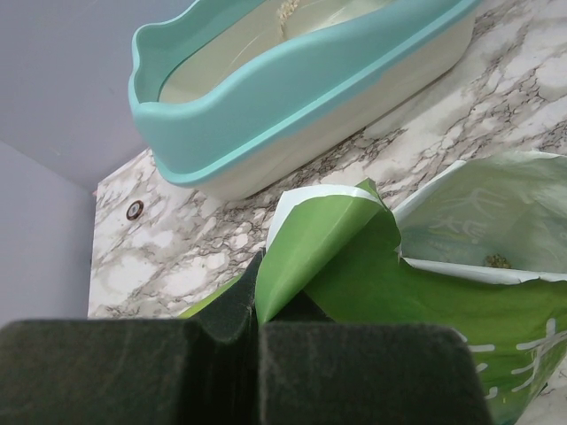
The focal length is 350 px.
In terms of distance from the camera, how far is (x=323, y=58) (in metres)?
0.363

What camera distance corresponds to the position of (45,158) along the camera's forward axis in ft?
2.221

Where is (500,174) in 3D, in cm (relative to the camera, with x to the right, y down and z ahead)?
(9.8, -1.9, 15.8)

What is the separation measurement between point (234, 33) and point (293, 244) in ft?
1.979

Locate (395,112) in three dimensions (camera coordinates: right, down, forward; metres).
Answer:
(0.143, -0.136, 0.451)

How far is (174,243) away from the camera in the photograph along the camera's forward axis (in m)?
0.533

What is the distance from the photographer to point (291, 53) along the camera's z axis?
35.4 centimetres

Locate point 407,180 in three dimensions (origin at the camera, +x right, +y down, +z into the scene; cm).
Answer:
(13.9, -4.2, 39.5)

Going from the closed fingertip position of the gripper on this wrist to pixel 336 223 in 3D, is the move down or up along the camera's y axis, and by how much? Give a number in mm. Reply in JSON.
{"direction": "up", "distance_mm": 17}

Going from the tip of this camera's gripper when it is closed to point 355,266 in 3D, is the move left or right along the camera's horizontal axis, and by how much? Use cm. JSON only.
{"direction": "right", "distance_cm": 3.1}

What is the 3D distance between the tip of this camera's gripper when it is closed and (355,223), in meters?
0.062

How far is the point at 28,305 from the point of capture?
514 mm

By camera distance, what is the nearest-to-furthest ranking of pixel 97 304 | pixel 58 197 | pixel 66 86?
1. pixel 97 304
2. pixel 66 86
3. pixel 58 197

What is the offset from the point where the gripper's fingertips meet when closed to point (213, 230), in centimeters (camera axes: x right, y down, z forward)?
(-10.0, 0.1, 35.7)

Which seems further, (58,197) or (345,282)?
(58,197)

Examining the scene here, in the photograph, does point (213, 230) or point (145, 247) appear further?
point (145, 247)

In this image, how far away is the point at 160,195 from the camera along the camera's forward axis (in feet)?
2.007

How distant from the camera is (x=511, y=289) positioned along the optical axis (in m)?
0.130

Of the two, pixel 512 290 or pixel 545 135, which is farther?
pixel 545 135

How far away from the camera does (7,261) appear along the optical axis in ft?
1.713

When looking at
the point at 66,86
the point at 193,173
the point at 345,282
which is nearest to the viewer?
the point at 345,282

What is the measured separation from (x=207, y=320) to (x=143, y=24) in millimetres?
621

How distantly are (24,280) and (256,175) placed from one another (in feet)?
1.325

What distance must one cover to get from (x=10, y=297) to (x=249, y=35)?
0.561 m

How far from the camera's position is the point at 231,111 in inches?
14.89

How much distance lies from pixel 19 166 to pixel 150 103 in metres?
0.430

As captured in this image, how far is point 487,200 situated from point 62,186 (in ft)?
2.530
